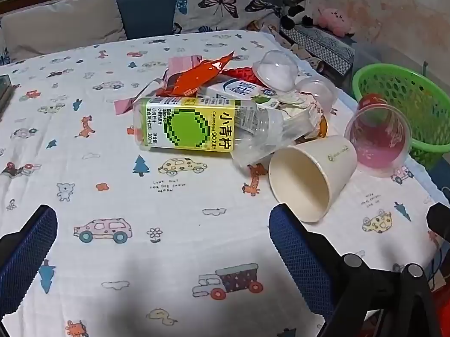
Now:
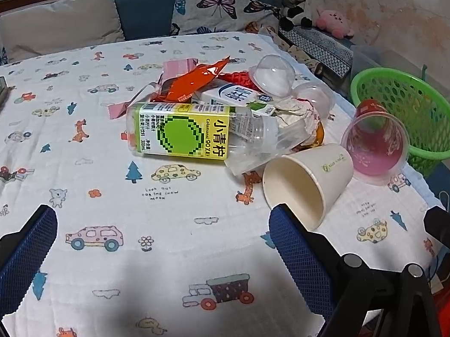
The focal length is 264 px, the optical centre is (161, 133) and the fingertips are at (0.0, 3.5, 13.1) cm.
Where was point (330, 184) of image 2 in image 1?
[335, 174]
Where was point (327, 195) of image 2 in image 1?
[333, 184]
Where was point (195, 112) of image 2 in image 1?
[201, 105]
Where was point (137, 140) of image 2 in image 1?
[143, 134]
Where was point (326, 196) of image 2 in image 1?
[331, 186]
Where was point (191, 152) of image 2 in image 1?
[197, 145]
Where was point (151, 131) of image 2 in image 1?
[157, 124]
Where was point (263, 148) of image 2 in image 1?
[268, 140]
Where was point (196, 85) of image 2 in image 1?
[202, 80]
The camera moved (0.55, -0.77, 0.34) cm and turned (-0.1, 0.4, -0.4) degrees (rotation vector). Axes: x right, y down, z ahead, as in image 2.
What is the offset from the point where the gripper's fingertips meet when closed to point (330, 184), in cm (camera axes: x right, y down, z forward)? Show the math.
Match in image 1: (335, 174)
Lens distortion: too large to triangulate
Depth by eye ≈ 19.0 cm
Right of the camera ≈ 14.5 cm
Down from the camera ≈ 4.4 cm
Offset = (right, down, depth) − fingertips = (14.5, 4.4, 19.0) − (0.0, 3.5, 13.1) = (14.5, 0.9, 5.9) cm
Between the fingers? no
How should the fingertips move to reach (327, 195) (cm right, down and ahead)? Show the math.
Match in image 1: (333, 184)
Lens distortion: too large to triangulate
Depth by eye ≈ 18.5 cm
Right of the camera ≈ 14.0 cm
Down from the camera ≈ 5.2 cm
Offset = (right, down, depth) − fingertips = (14.0, 5.2, 18.5) − (0.0, 3.5, 13.1) = (14.0, 1.7, 5.4) cm
Between the fingers? no
